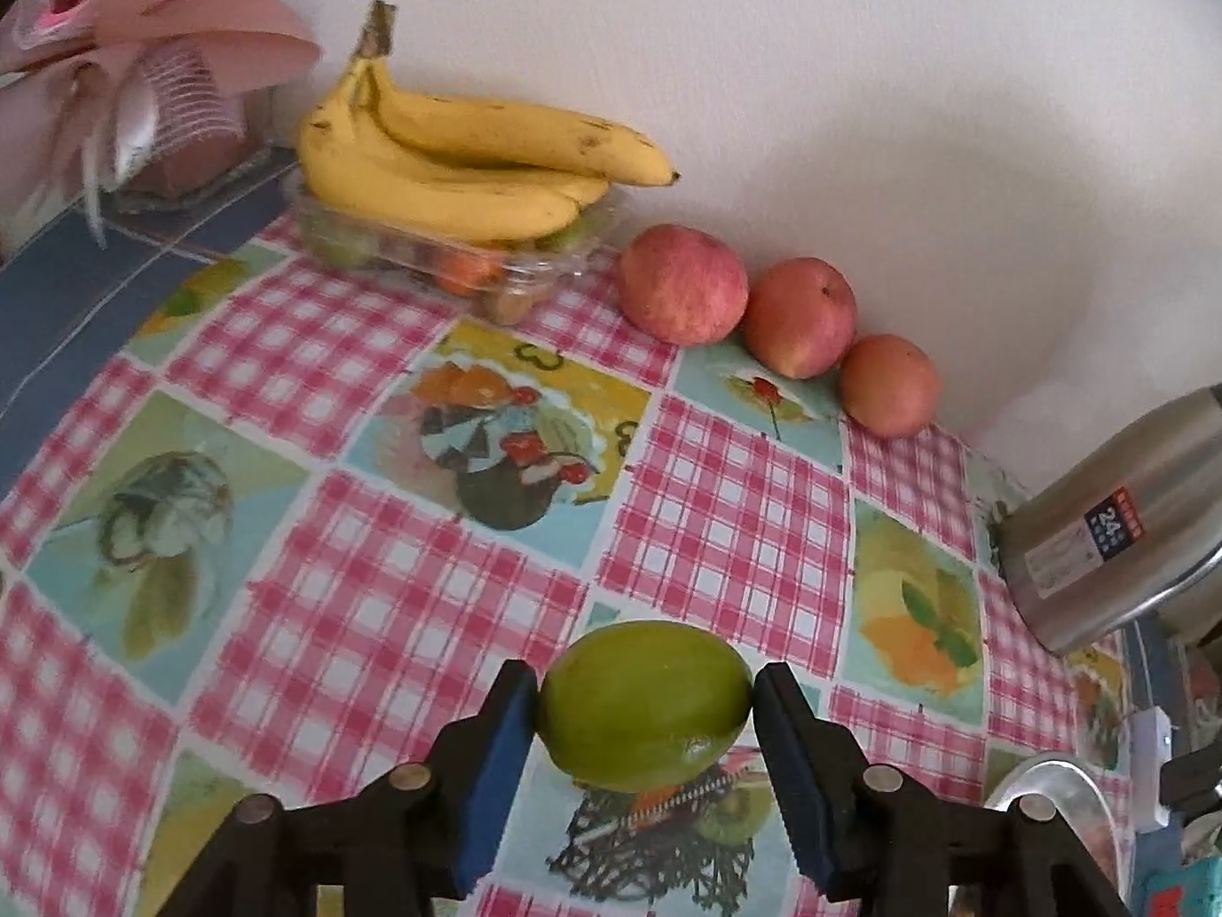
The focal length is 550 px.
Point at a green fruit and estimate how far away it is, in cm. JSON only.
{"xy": [641, 703], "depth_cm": 10.1}
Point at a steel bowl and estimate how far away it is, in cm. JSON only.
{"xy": [1055, 775], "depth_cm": 23.0}
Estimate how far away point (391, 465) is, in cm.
21.5
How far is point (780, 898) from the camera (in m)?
0.181
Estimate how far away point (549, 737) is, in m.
0.103
